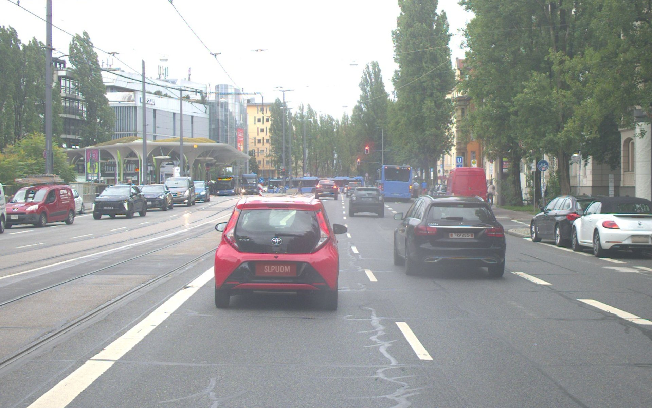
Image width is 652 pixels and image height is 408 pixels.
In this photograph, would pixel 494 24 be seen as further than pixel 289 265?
Yes

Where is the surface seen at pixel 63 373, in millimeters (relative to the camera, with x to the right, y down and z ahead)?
(-2153, 1423, 9618)

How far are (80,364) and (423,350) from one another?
338 centimetres

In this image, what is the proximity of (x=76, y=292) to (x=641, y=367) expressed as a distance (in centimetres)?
925

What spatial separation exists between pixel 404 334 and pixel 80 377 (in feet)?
14.1

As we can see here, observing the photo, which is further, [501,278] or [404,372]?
[501,278]

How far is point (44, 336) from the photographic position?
39.6 feet

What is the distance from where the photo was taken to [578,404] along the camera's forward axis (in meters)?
8.56

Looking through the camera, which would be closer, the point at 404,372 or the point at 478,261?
the point at 404,372

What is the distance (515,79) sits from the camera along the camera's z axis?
6295 cm

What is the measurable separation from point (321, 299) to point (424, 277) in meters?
5.95

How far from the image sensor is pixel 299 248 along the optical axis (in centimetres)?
1436

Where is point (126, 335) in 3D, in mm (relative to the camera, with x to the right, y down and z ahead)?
(-2034, 1383, 11979)

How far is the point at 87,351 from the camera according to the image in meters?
11.1

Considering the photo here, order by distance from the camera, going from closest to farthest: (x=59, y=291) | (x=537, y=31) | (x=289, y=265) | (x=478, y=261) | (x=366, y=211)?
(x=289, y=265) < (x=59, y=291) < (x=478, y=261) < (x=366, y=211) < (x=537, y=31)

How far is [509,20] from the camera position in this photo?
64094 mm

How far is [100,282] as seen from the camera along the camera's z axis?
18.9m

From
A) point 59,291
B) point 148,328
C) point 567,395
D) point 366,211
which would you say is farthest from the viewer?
point 366,211

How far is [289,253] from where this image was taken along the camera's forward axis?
14.4 m

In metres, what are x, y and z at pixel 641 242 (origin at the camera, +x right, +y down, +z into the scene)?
(7.52, 0.99, 27.48)

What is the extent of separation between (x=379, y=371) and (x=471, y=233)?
33.1ft

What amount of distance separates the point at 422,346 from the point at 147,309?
14.6 ft

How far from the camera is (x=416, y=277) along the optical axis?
2104cm
